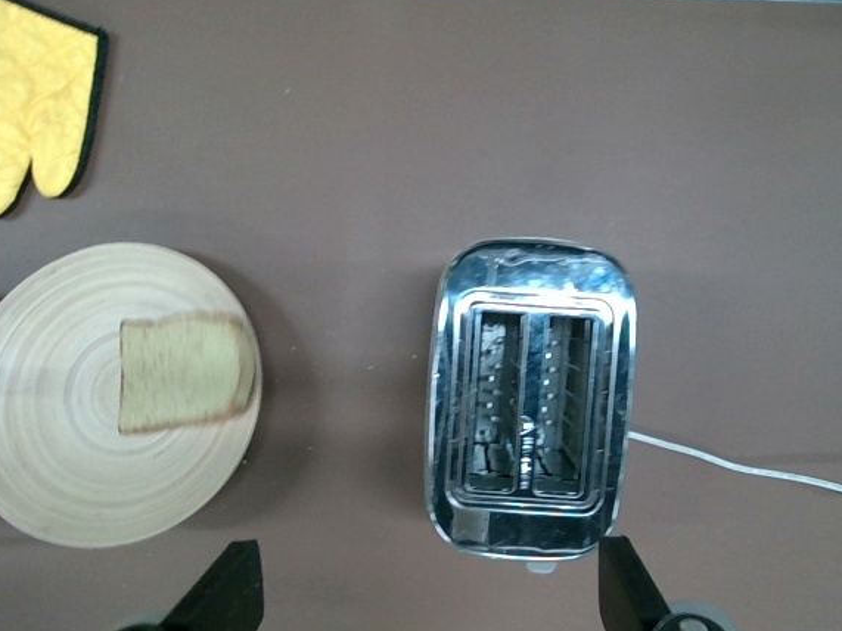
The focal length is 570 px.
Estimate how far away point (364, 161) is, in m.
0.603
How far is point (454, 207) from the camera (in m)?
0.605
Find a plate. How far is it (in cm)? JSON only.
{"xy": [81, 472], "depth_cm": 60.0}
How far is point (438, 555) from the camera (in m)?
0.622
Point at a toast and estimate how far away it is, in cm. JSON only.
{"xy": [182, 373], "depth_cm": 59.5}
